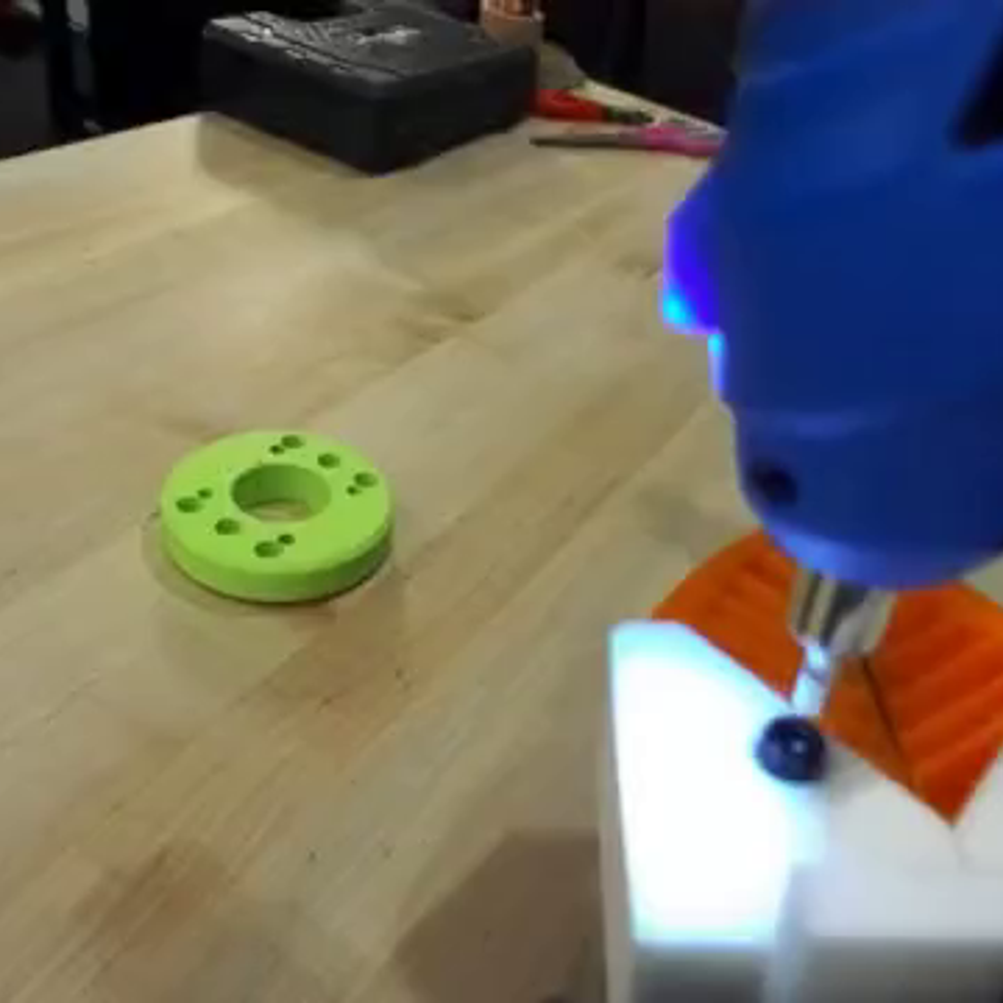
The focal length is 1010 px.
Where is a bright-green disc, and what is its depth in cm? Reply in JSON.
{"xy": [274, 500], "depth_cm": 41.8}
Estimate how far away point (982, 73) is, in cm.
8.2
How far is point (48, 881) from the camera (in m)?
0.281
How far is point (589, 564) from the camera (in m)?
0.433
